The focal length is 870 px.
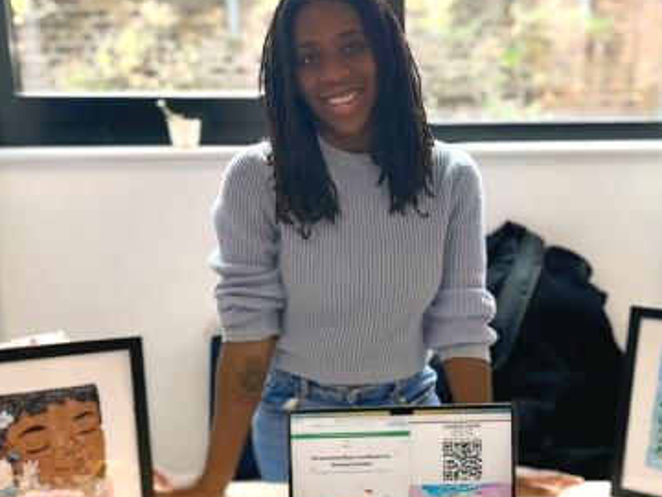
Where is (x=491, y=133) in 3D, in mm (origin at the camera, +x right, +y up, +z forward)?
(394, 280, 2108)

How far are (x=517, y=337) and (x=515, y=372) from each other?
0.08 meters

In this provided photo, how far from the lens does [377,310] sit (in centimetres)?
122

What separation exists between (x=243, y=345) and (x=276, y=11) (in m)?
0.46

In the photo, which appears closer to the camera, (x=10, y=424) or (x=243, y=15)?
(x=10, y=424)

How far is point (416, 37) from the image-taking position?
2144 millimetres

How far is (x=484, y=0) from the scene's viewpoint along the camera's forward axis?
2.16m

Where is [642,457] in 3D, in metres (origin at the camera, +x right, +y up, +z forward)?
(0.43, -0.29, 1.16)

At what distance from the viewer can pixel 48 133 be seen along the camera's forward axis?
83.4 inches

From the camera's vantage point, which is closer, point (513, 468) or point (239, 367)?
point (513, 468)

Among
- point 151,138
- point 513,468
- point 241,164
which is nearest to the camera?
point 513,468

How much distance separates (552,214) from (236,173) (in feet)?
3.41

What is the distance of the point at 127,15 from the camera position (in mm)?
2131

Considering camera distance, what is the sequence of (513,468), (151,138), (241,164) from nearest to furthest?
(513,468) < (241,164) < (151,138)

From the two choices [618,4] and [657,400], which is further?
[618,4]

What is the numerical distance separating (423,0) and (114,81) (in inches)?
30.3

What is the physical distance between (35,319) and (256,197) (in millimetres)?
1051

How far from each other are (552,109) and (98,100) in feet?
3.64

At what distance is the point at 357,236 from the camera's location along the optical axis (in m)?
1.20

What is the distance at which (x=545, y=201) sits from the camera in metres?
2.02

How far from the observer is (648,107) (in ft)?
7.12

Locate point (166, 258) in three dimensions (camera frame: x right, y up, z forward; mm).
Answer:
(-373, -25, 2012)

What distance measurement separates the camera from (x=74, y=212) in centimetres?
200
